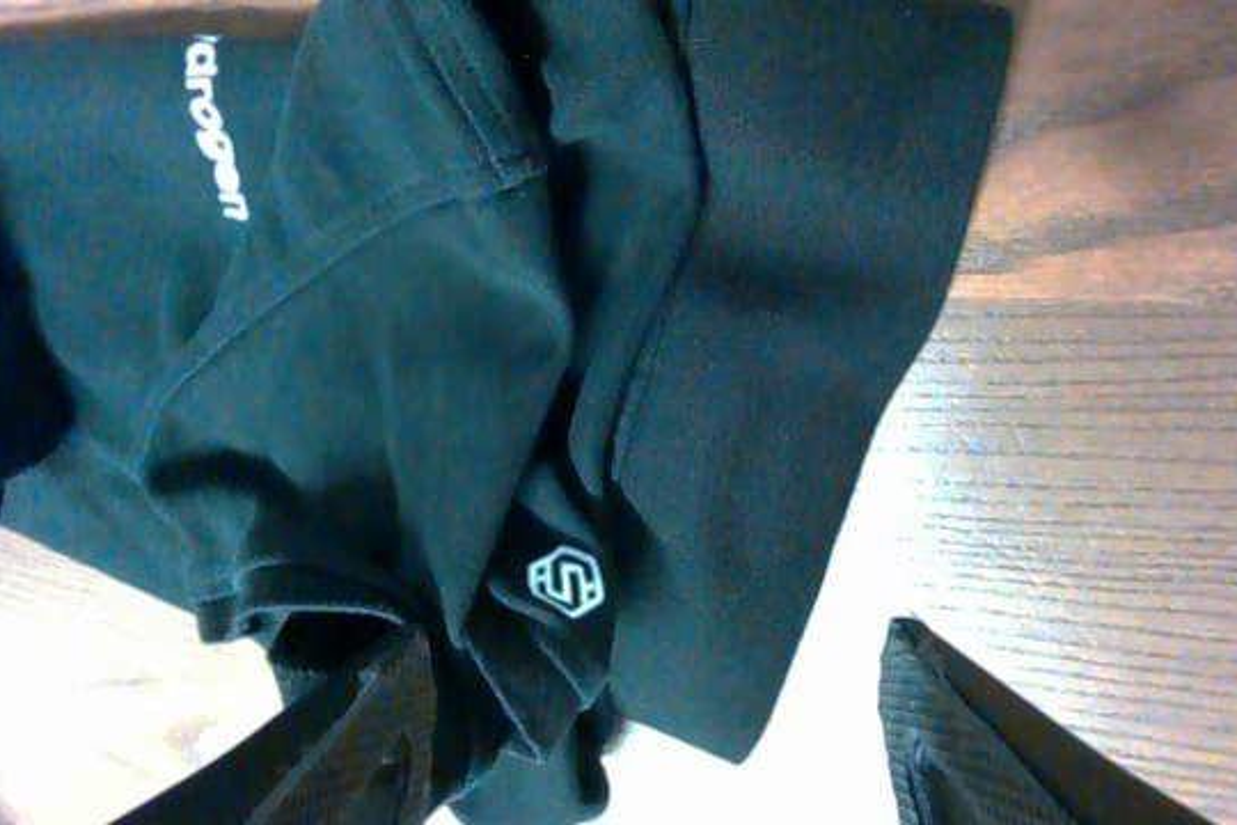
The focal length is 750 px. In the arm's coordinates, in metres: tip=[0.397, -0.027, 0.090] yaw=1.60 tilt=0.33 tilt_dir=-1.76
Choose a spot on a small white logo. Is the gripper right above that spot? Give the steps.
Small white logo: pixel (562, 576)
Going straight down, the gripper lands at: (773, 431)
Gap right in the image ~ -0.044 m
Gap up in the image ~ -0.034 m
Image right, in the arm's axes = (cos(yaw), sin(yaw)) = (cos(1.60), sin(1.60)) = (-0.029, 1.000)
Image up, in the arm's axes = (-sin(yaw), cos(yaw)) = (-1.000, -0.029)
Move = gap right * image right + gap up * image up = -0.044 * (-0.029, 1.000) + (-0.034) * (-1.000, -0.029) = (0.035, -0.043) m
New position = tip + move = (0.397, -0.027) + (0.035, -0.043) = (0.432, -0.070) m
Length of the move = sqrt(0.035**2 + (-0.043)**2) = 0.055 m
Lined up (within 0.02 m)? 0.055 >= 0.02, so no
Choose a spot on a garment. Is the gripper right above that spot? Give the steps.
Garment: pixel (486, 264)
Going straight down, the gripper lands at: (773, 431)
Gap right in the image ~ -0.069 m
Gap up in the image ~ 0.037 m
Image right, in the arm's axes = (cos(yaw), sin(yaw)) = (cos(1.60), sin(1.60)) = (-0.029, 1.000)
Image up, in the arm's axes = (-sin(yaw), cos(yaw)) = (-1.000, -0.029)
Move = gap right * image right + gap up * image up = -0.069 * (-0.029, 1.000) + 0.037 * (-1.000, -0.029) = (-0.035, -0.070) m
New position = tip + move = (0.397, -0.027) + (-0.035, -0.070) = (0.362, -0.097) m
Length of the move = sqrt((-0.035)**2 + (-0.070)**2) = 0.078 m
Lined up (within 0.02 m)? 0.078 >= 0.02, so no
